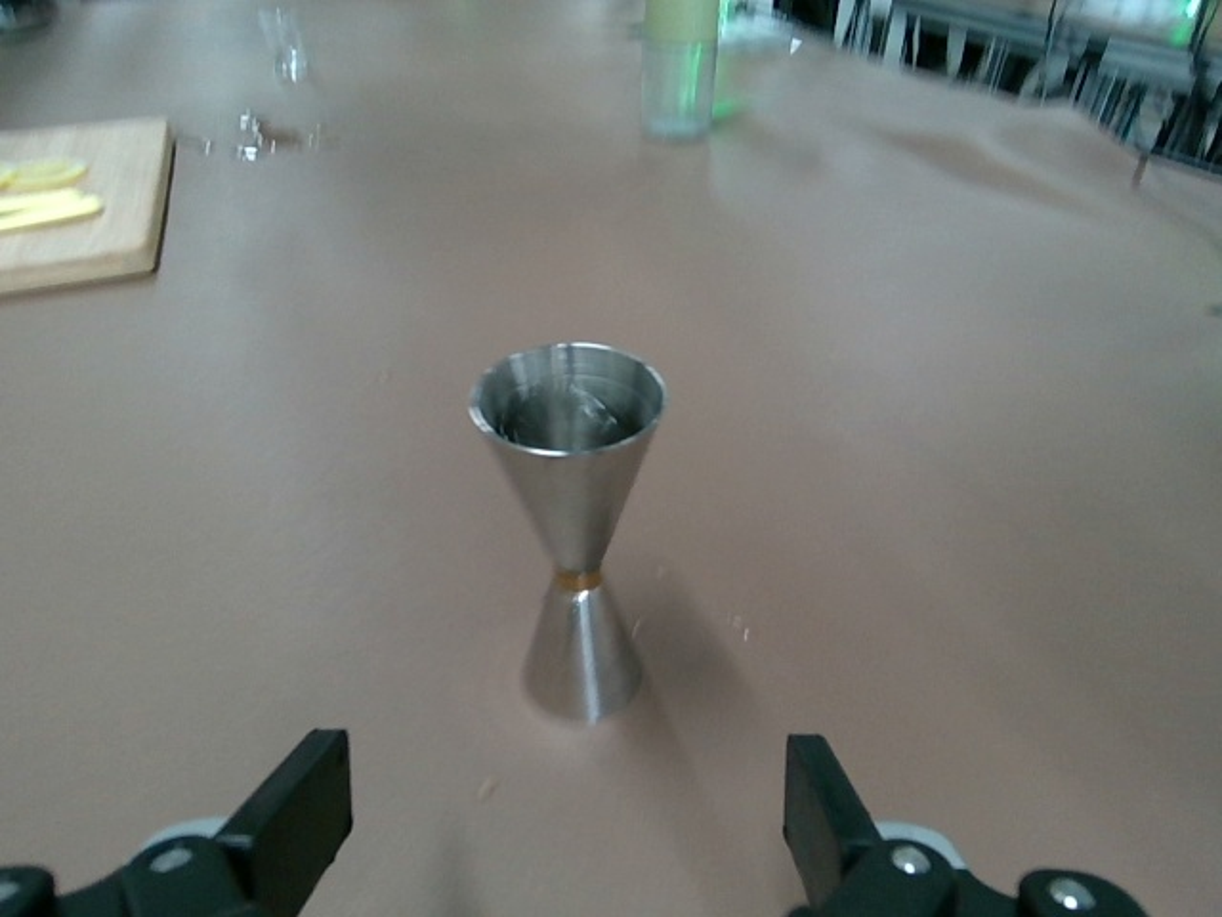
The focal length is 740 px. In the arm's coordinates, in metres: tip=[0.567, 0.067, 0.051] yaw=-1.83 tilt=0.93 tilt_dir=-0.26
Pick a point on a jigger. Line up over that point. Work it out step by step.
Jigger: pixel (566, 415)
Going straight down, the gripper lands at: (585, 856)
Offset right in the image ≈ -0.002 m
Offset up in the image ≈ 0.083 m
Image right, in the arm's axes = (cos(yaw), sin(yaw)) = (cos(-1.83), sin(-1.83)) = (-0.256, -0.967)
Image up, in the arm's axes = (-sin(yaw), cos(yaw)) = (0.967, -0.256)
Move = offset right × image right + offset up × image up = -0.002 × (-0.256, -0.967) + 0.083 × (0.967, -0.256) = (0.081, -0.019) m
Goal = tip + move = (0.567, 0.067) + (0.081, -0.019) = (0.648, 0.048) m
Distance to move = √(0.081² + (-0.019)²) = 0.083 m
Lined up before moving (within 0.02 m)? 0.083 ≥ 0.02, so no
